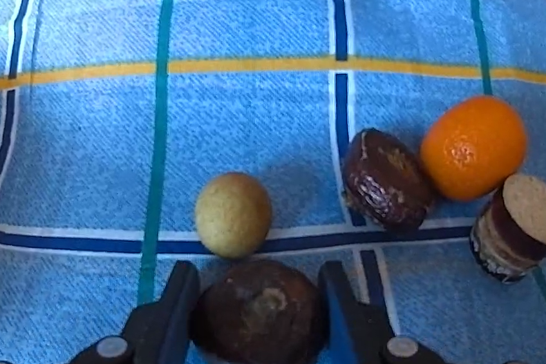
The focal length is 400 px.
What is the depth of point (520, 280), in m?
0.130
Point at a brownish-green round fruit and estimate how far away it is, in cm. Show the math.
Position in the image: (234, 208)
Edge pixels: (194, 215), (272, 215)
Span in the image = 272 - 194 = 78 px
Physical span ≈ 2.5 cm
Depth = focal length * physical span / span in the image = 400 * 2.5 / 78 = 12.8 cm
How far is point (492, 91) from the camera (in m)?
0.171
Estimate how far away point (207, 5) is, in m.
0.166
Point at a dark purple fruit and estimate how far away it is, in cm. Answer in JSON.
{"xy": [259, 324], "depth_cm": 9.6}
